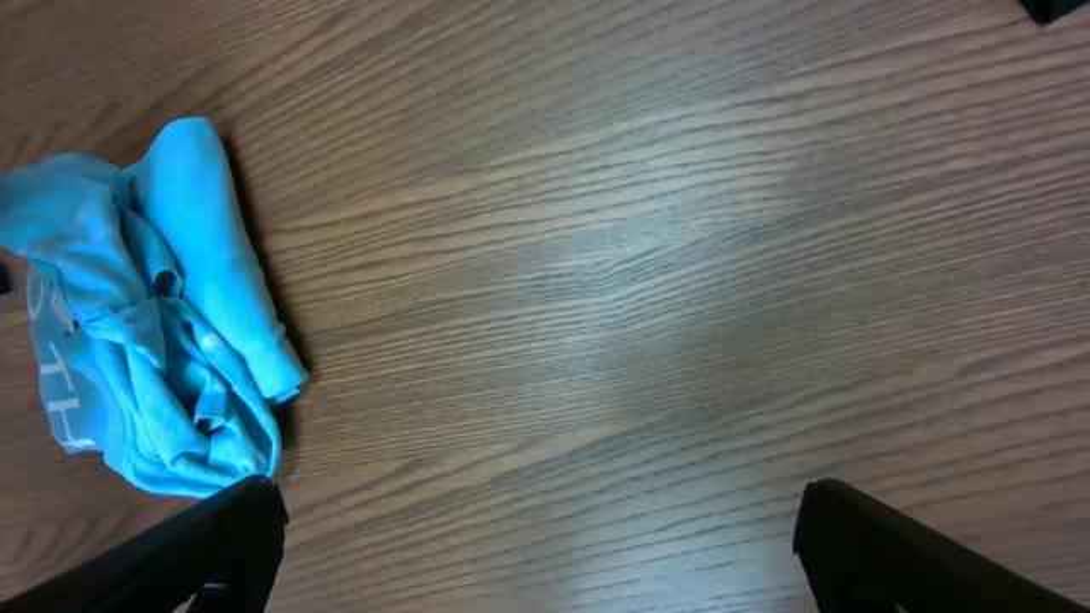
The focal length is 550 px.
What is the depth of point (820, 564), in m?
0.09
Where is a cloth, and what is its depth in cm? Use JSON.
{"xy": [167, 363], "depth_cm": 31.4}
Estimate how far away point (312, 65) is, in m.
0.35
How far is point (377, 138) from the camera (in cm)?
34.1
